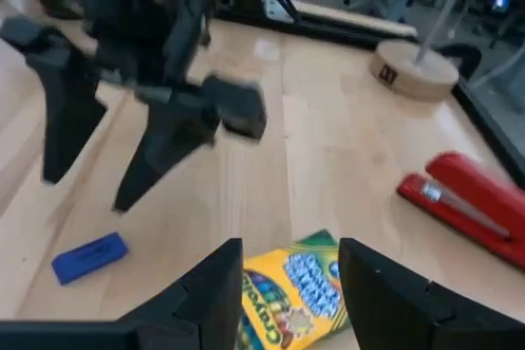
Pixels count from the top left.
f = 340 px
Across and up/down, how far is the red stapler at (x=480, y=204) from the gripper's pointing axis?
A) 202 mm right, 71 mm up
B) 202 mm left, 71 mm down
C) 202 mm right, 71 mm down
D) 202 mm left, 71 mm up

C) 202 mm right, 71 mm down

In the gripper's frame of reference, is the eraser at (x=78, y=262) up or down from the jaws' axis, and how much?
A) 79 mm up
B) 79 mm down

B) 79 mm down

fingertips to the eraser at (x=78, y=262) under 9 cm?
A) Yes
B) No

B) No

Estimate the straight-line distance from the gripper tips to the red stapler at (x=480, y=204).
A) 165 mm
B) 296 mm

B) 296 mm

